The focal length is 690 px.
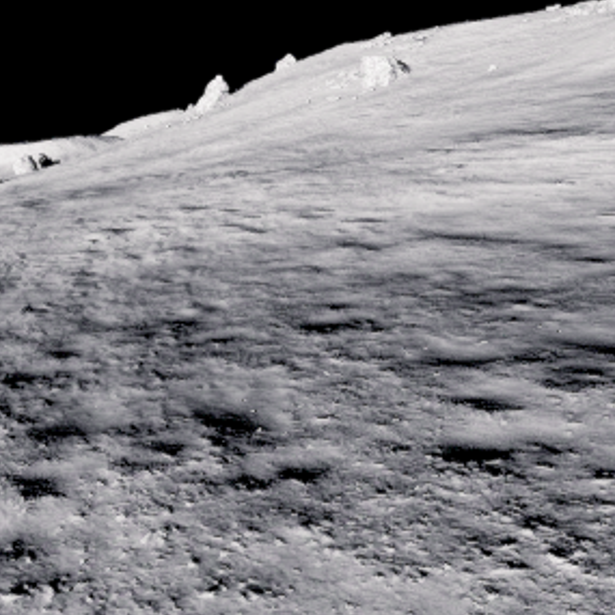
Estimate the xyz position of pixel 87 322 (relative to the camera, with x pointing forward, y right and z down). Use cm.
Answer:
(1134, -378, 25)

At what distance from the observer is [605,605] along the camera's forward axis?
4.17 metres

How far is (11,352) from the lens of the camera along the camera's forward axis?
10.0 metres

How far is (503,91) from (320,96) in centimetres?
1897

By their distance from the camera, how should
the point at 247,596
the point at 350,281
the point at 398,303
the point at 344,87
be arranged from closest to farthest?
the point at 247,596
the point at 398,303
the point at 350,281
the point at 344,87

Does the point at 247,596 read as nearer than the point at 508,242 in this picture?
Yes

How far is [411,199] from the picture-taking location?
1906cm

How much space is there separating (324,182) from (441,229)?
9371 mm

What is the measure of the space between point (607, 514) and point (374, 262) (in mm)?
8632

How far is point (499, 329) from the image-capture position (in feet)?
29.4

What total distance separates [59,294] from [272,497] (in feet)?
32.5

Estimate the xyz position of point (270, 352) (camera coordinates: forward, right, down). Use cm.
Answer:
(887, -52, 55)

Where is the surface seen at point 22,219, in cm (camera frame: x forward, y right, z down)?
(2834, -1249, -388)

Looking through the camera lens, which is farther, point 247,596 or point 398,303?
point 398,303

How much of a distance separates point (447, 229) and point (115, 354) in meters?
8.45

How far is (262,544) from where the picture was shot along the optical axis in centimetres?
483

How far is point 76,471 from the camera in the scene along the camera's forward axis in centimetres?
605

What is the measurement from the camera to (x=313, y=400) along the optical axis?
23.8 feet

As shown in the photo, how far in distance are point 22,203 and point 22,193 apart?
12411 mm

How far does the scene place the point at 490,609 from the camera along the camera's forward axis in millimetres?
4157

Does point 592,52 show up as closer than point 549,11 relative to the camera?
Yes

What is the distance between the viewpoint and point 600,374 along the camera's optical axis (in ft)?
24.0

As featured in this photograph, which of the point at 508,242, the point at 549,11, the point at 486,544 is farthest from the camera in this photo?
the point at 549,11
